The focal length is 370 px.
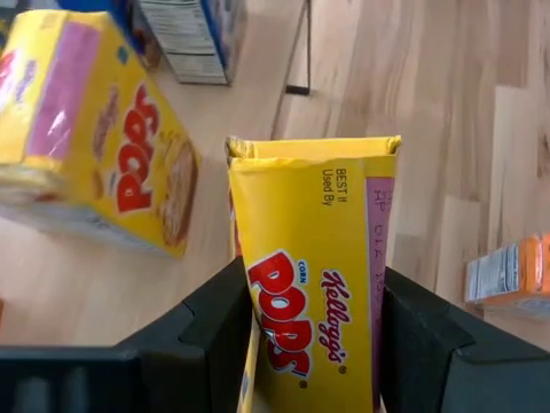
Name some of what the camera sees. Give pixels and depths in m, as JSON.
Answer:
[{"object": "yellow box", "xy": [319, 299], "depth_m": 0.075}]

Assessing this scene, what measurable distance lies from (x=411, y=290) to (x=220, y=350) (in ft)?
0.142

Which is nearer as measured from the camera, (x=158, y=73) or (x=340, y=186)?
(x=340, y=186)

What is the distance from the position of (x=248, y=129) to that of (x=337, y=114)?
196 mm

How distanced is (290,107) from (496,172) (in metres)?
0.235

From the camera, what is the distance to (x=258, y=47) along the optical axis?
11.21 inches

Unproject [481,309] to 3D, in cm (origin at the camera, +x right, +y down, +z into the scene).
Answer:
(19.5, 9.7, 34.6)

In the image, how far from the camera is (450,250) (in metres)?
0.366

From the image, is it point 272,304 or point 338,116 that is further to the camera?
point 338,116

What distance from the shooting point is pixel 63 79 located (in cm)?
13.4

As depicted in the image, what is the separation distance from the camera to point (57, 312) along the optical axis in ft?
0.761

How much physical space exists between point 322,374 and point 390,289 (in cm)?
2.3

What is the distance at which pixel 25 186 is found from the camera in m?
0.127

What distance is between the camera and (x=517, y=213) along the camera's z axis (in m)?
0.371

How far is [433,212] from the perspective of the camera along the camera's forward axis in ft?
1.247

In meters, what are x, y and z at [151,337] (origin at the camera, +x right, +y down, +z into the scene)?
(-0.020, 0.022, 0.061)

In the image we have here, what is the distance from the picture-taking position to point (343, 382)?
0.077 meters
